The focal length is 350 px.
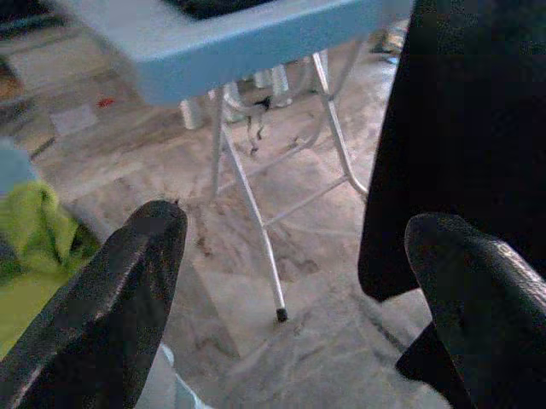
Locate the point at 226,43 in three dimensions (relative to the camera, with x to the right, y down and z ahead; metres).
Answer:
(-0.046, -0.142, 0.309)

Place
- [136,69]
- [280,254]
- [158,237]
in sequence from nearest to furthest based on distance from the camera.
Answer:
[158,237]
[136,69]
[280,254]

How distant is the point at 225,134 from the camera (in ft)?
2.700

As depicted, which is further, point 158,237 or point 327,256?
point 327,256

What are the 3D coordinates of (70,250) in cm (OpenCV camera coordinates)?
(-23.2, 5.3, 38.7)

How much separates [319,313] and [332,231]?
26.9 centimetres

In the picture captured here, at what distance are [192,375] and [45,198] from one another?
59.5 cm

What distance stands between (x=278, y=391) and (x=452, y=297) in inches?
31.86

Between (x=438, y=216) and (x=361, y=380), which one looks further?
(x=361, y=380)

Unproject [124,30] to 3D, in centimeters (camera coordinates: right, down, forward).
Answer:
(-15.6, -17.7, 35.4)

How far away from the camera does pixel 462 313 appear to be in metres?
0.075

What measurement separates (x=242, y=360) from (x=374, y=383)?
30.6 centimetres

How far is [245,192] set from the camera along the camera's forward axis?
2.959ft

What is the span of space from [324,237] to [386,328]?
0.313 metres

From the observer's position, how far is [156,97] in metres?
0.308

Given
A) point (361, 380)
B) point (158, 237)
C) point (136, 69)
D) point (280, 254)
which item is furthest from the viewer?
point (280, 254)

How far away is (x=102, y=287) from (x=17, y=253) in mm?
433

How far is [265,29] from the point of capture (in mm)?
324

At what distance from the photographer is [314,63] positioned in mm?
916

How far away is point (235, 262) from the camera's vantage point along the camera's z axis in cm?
102.0

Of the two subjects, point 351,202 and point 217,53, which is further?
point 351,202

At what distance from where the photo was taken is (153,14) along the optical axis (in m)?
0.385

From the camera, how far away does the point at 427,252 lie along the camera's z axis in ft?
0.295
